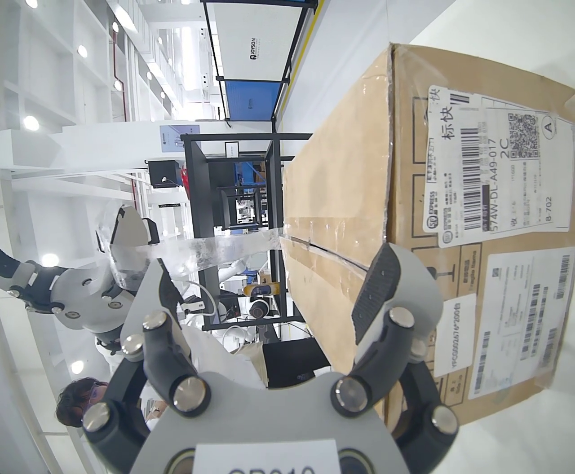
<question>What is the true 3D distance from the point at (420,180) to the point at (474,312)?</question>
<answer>4 in.</answer>
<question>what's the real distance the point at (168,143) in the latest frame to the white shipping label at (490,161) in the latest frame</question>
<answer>133 in.</answer>
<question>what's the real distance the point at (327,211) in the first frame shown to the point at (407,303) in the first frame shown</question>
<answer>5 in.</answer>
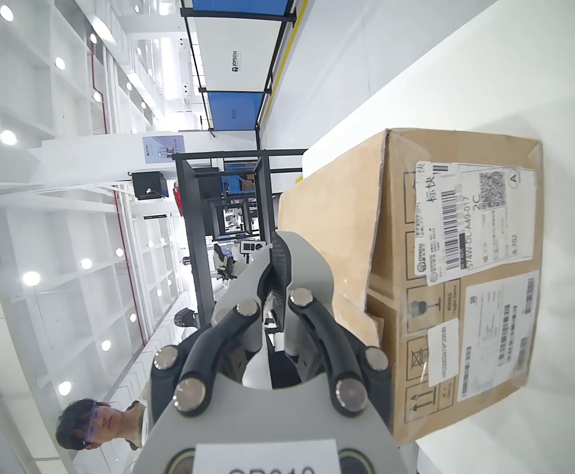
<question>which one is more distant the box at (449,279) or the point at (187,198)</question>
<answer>The point at (187,198).</answer>
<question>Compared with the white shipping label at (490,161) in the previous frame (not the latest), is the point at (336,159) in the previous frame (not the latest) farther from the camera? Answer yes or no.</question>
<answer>Yes.</answer>
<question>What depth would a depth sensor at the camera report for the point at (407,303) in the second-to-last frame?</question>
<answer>3 in.</answer>
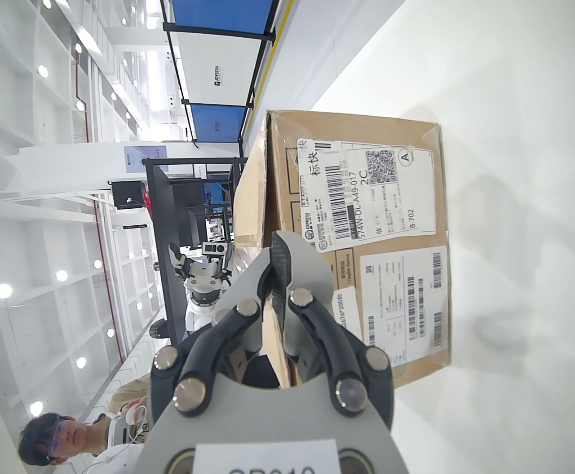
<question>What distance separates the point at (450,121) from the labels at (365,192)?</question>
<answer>4 in.</answer>
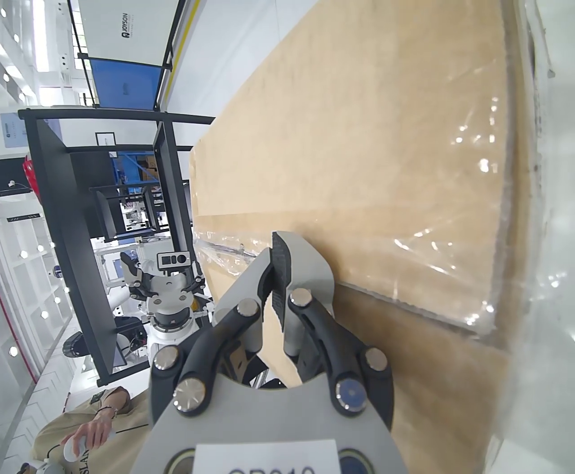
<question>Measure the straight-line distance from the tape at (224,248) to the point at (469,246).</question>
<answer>8 in.</answer>
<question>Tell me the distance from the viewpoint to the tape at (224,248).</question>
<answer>9 in.</answer>
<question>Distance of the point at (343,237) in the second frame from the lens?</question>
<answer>7 in.</answer>
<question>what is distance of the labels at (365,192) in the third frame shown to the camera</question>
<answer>7 in.</answer>
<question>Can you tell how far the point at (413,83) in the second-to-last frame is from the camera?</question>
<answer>8 in.</answer>
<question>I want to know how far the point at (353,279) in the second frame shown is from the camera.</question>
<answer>7 in.</answer>
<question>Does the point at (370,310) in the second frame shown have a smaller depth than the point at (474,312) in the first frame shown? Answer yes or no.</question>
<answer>No.</answer>
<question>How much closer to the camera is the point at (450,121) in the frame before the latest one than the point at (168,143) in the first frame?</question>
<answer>105 in.</answer>
